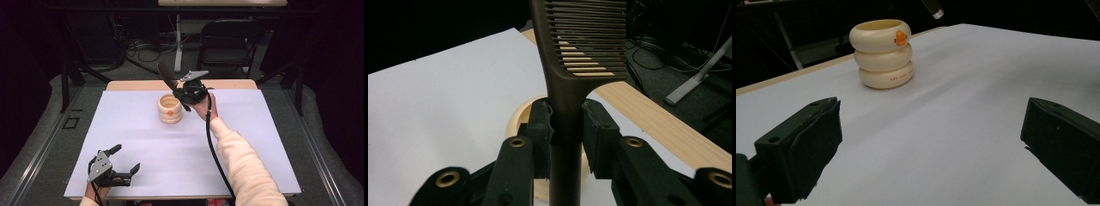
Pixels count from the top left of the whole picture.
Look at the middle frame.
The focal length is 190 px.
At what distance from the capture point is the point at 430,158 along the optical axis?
261 mm

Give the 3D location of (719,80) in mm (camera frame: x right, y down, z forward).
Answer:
(1301, -172, 1419)

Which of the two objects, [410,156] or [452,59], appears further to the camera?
[452,59]

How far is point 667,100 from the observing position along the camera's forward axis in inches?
48.30

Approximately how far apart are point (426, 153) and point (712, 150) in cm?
45.8

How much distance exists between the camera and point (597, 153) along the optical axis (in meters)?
0.077

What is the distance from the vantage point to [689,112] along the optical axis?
1.201 m

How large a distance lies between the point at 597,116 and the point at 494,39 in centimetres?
43.3

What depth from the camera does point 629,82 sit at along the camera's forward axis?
136.6 cm

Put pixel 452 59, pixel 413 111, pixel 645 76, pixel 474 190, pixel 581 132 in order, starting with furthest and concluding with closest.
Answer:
1. pixel 645 76
2. pixel 452 59
3. pixel 413 111
4. pixel 581 132
5. pixel 474 190

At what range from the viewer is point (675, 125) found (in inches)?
13.63

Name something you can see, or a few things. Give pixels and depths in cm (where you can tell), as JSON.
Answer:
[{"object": "dark brown comb", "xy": [569, 86], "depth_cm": 9.4}, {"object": "holder", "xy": [518, 122]}]

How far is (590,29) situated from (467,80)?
1.060 feet

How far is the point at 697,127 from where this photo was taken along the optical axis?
1129 millimetres

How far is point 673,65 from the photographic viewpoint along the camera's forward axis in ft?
4.930

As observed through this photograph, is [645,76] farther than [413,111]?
Yes

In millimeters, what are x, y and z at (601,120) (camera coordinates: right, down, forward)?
(22, 8, 80)

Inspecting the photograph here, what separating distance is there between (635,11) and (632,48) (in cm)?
33.0
